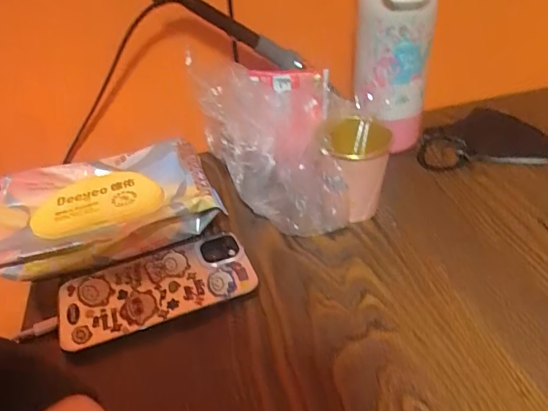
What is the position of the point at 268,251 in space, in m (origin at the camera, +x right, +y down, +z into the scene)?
(-0.004, 0.041, 0.398)

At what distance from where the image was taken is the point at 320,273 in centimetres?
37.3

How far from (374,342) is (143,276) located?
18.8cm

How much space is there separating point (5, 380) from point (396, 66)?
0.386m

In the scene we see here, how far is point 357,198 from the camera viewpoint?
39.8 cm

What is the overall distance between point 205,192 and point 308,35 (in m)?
0.352

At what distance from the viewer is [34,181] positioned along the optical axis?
0.437m

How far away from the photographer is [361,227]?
40.8 centimetres

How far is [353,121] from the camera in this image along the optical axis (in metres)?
0.404

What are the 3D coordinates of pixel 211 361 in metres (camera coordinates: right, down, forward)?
(-0.044, 0.109, 0.317)

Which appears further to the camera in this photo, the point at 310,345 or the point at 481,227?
the point at 481,227

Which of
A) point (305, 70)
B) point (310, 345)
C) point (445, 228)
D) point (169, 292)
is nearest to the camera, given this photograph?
point (310, 345)

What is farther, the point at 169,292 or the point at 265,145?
the point at 265,145

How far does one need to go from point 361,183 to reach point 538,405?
0.649 ft

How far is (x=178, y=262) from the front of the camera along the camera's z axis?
38.1 cm

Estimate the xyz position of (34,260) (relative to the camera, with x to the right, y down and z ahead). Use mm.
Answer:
(-194, 45, 368)

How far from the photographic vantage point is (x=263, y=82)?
456 millimetres

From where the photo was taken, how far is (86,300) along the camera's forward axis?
0.353 m

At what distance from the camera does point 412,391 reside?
0.285 meters

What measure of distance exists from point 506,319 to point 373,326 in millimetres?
92

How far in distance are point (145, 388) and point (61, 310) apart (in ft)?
0.327

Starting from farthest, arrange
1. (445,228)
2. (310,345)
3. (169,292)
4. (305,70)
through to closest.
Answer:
(305,70) → (445,228) → (169,292) → (310,345)
